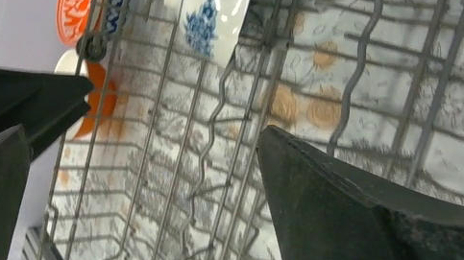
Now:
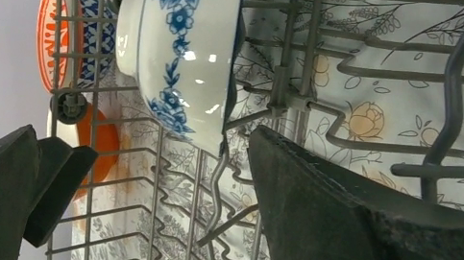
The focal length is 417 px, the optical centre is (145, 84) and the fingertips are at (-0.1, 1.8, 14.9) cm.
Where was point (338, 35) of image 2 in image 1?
out of view
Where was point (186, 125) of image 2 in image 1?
[213, 33]
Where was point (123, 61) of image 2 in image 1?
out of view
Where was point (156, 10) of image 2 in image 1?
out of view
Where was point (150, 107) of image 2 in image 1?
[182, 30]
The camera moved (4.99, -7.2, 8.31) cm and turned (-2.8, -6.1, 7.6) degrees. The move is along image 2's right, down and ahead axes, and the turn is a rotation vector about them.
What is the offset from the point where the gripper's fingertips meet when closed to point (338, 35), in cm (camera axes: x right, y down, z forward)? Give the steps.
In image 1: out of view, so can't triangulate
Depth ≈ 20.4 cm
Right of the camera = (x − centre x) × depth ÷ focal length = (338 − 145) × 20.4 ÷ 417 = 9.4 cm
Down from the camera = (y − centre y) × depth ÷ focal length = (35 − 84) × 20.4 ÷ 417 = -2.4 cm
From the fingertips = (right, down, depth) − fingertips = (9.4, -2.4, 20.4) − (-0.1, 1.8, 14.9) = (9.5, -4.2, 5.5) cm
Would the fingertips close on that exact spot? no
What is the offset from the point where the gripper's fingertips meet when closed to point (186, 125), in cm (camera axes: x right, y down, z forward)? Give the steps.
In image 1: (213, 33)
Lens distortion: small
Without the rotation = (213, 33) rotated by (2.8, 6.1, -7.6) degrees = (251, -1)
Parallax in y = -1 − 125 = -126 px
Pixels from centre = -1 − 84 = -85 px
Depth = (focal length × move down − pixels from centre × move ahead) ÷ parallax = (417 × (-7.2) − (-85) × 8.31) ÷ (-126) = (-3002.4 − (-706.35)) ÷ (-126) = -2296.05 ÷ (-126) = 18.2 cm
Right of the camera = (x − centre x) × depth ÷ focal length = (186 − 145) × 18.2 ÷ 417 = 1.8 cm
Down from the camera = (y − centre y) × depth ÷ focal length = (125 − 84) × 18.2 ÷ 417 = 1.8 cm
From the fingertips = (right, down, depth) − fingertips = (1.8, 1.8, 18.2) − (-0.1, 1.8, 14.9) = (1.9, 0.0, 3.3) cm
Would the fingertips close on that exact spot? no
